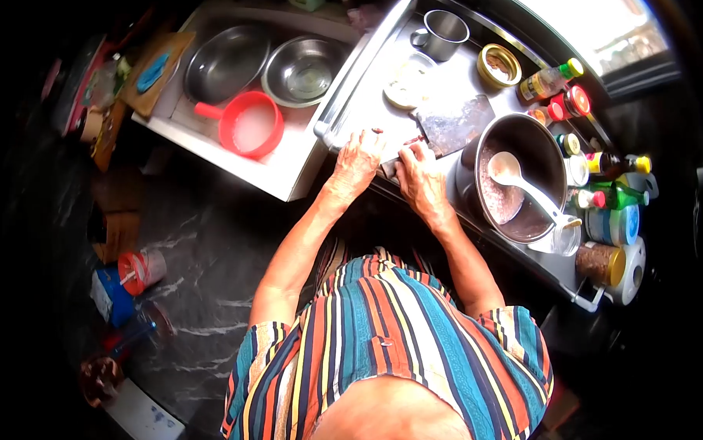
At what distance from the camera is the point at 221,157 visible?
0.580m

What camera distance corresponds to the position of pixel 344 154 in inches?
14.75

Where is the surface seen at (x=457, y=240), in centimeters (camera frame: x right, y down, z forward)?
(17.1, 3.2, 35.9)

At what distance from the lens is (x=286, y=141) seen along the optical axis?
703 millimetres

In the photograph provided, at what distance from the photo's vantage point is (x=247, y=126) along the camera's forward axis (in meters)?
0.678

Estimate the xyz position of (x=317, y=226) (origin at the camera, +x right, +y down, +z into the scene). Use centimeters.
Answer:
(-5.1, 0.9, 35.7)

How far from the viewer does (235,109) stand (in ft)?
2.063

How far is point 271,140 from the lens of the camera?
0.635 m

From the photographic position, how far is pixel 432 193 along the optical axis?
0.357 metres

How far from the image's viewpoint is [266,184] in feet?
1.820

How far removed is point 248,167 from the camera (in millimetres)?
608

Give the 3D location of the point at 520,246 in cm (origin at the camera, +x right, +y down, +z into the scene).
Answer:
(39.3, 5.9, 45.2)
